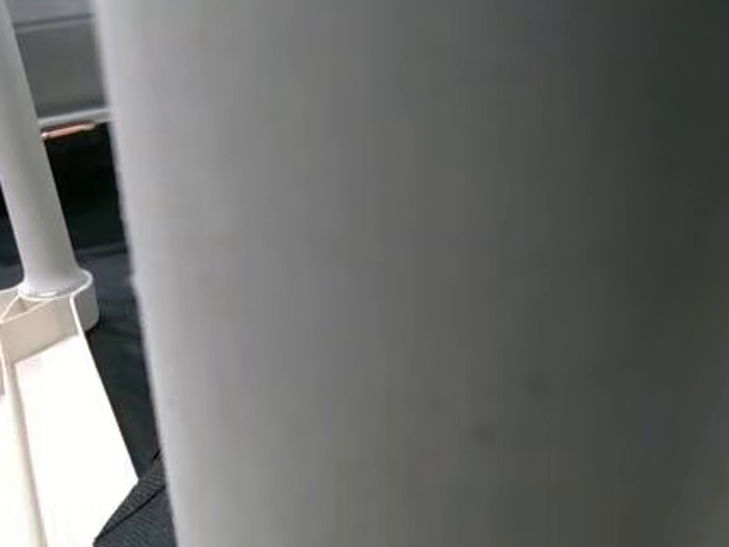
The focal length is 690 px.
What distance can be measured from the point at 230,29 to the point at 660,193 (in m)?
0.03

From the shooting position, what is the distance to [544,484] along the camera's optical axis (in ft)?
0.16

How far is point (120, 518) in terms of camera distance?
0.07 metres

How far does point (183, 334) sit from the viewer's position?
0.05 meters

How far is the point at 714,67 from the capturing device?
0.128ft

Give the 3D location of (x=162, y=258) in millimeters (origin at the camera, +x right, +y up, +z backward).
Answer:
(-14, 1, -47)

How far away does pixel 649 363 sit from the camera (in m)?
0.04

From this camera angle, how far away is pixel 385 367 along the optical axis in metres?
0.04

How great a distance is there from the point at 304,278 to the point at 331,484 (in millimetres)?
16

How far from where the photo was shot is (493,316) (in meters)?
0.04

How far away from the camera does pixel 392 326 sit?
0.145 feet

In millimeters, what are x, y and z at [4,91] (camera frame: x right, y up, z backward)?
(-227, 115, -424)

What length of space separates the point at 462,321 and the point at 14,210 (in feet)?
1.55

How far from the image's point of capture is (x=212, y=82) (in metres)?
0.04

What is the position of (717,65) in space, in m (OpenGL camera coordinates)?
(0.019, 0.011, -0.039)

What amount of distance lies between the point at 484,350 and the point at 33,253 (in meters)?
0.47

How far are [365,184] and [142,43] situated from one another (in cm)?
1.6

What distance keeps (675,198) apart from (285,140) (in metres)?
0.02
